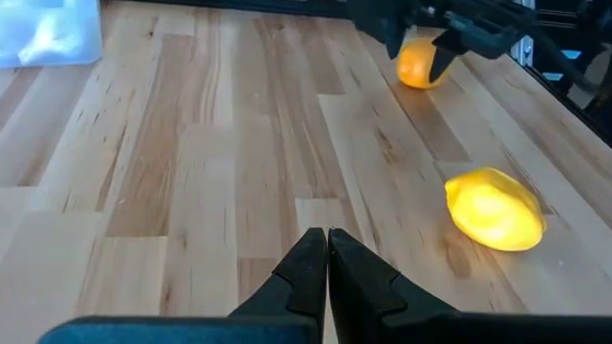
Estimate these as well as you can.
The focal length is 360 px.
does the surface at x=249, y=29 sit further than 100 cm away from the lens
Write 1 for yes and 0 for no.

0

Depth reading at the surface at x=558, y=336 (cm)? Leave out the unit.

3.5

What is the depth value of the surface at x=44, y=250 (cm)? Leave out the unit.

20.5

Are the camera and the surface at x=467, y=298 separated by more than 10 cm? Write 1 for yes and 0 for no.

1

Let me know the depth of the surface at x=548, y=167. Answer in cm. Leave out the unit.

34.9

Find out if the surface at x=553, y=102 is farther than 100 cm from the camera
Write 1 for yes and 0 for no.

0

